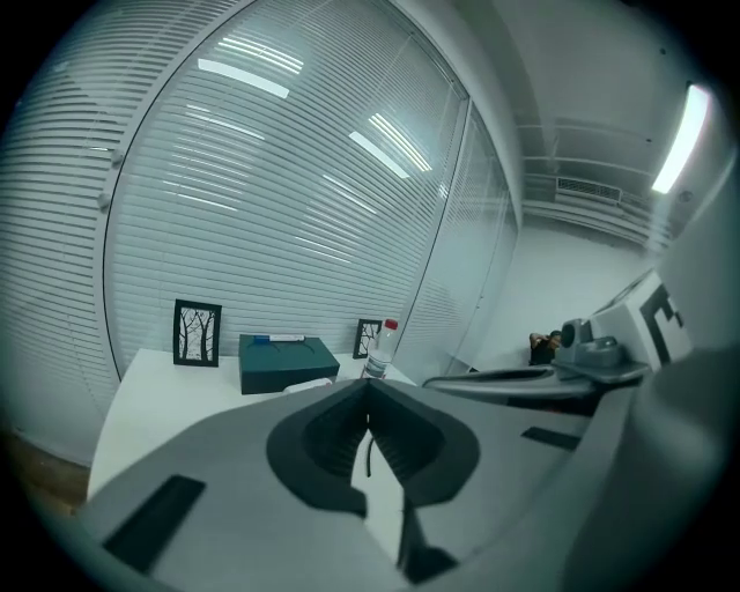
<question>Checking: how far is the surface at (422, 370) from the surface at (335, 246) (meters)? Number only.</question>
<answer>1.095</answer>
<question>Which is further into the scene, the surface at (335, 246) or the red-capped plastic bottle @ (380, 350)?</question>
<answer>surface at (335, 246)</answer>
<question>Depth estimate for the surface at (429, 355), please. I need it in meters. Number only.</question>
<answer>1.188</answer>
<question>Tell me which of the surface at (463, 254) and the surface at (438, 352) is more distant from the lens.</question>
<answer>surface at (438, 352)</answer>
